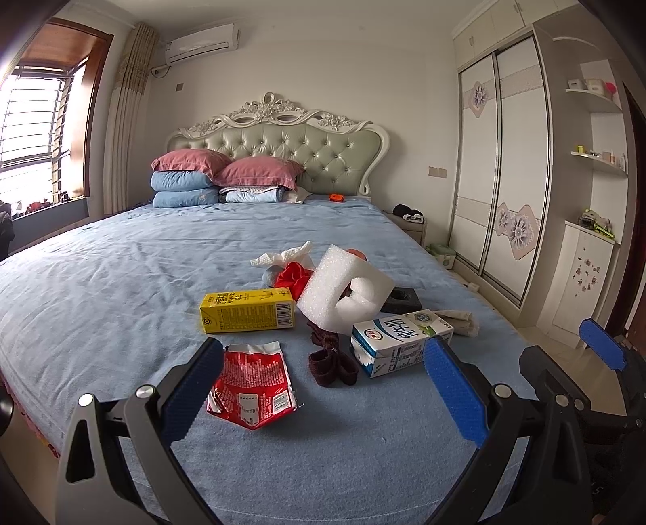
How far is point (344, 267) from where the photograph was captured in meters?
0.257

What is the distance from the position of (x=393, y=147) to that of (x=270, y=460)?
2.371 m

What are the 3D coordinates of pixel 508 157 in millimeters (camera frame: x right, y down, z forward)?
(1348, -826, 1315)

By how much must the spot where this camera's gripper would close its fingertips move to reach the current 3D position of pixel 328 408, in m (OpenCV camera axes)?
(0.004, 0.087, 0.065)

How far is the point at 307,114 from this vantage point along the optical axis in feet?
6.182

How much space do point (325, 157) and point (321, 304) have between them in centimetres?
198.7

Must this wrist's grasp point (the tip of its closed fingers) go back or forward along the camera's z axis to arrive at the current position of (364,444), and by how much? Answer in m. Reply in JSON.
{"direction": "forward", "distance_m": 0.028}

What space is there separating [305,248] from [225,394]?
293 mm

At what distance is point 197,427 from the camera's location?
0.518 ft

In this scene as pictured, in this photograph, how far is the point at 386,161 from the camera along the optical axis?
207.7cm

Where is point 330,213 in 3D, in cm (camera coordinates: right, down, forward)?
(2.9, -29.5, 128.1)

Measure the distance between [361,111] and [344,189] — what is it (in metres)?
0.781

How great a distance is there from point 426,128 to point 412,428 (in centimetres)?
247.1

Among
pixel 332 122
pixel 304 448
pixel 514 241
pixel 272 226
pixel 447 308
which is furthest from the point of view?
pixel 332 122

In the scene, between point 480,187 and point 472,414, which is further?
point 480,187

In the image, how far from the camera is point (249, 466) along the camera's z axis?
0.134 m

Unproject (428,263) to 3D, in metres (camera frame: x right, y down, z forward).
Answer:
(0.285, -0.020, 0.639)

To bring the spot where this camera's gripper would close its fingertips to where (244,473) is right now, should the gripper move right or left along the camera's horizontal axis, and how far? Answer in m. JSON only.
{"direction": "left", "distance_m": 0.058}

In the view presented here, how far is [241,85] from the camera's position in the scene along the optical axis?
70.89 inches

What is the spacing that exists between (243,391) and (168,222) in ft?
3.560

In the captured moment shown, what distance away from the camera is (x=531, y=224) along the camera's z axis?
1161mm

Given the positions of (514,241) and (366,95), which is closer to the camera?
(514,241)

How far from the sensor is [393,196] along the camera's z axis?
2.194 metres

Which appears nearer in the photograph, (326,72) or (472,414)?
(472,414)

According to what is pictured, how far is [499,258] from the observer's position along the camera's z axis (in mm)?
1508

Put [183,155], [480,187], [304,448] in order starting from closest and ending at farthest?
1. [304,448]
2. [183,155]
3. [480,187]

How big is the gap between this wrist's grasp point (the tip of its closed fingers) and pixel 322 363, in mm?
106
